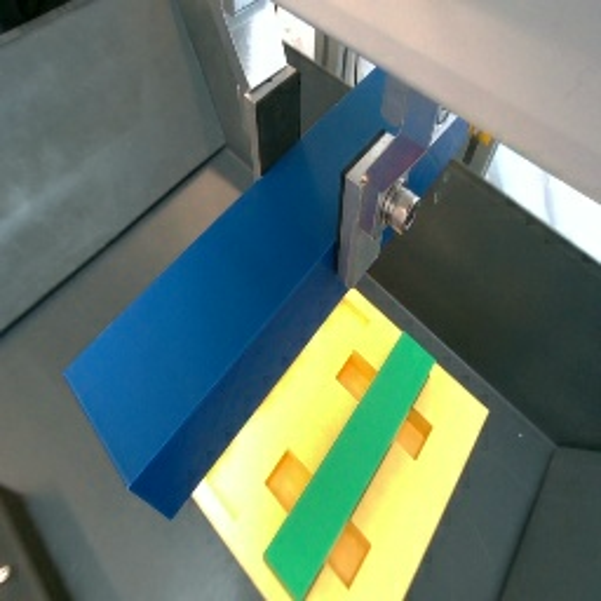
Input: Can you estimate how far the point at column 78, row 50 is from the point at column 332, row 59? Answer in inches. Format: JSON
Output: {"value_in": 14.9}
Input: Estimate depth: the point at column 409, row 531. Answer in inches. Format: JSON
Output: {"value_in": 12.2}
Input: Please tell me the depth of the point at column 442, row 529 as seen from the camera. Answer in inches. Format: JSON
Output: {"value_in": 14.2}
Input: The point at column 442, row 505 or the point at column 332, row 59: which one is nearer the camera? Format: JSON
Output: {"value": "point at column 442, row 505"}
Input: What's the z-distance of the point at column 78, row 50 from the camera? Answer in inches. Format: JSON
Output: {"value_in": 18.3}
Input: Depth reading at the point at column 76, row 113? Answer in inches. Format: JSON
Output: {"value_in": 18.3}
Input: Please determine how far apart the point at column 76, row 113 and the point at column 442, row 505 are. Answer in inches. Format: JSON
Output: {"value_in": 21.1}
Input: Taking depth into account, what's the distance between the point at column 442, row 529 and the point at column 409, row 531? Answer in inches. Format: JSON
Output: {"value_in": 2.9}
